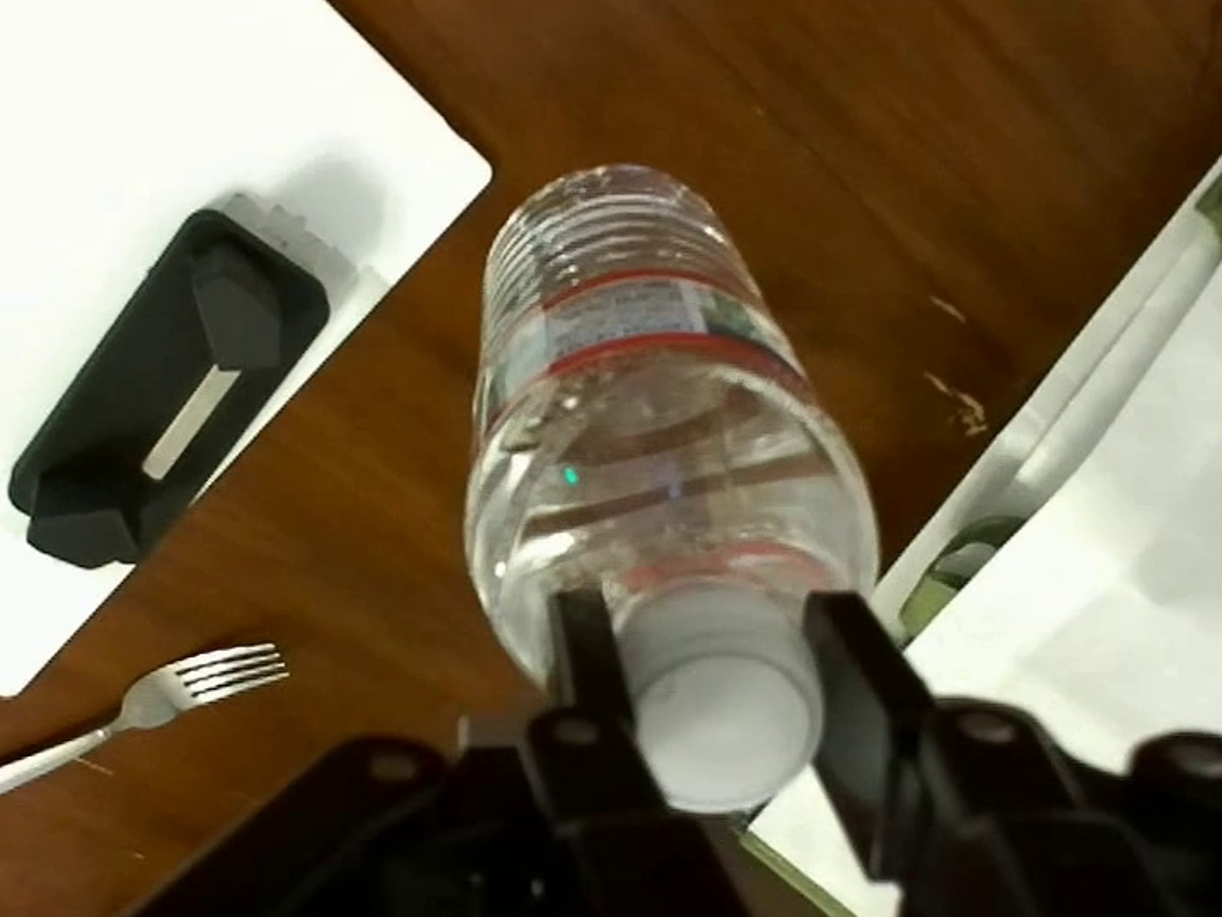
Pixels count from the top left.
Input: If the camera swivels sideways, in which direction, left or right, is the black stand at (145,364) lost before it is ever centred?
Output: right
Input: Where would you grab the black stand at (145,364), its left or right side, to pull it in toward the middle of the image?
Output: right
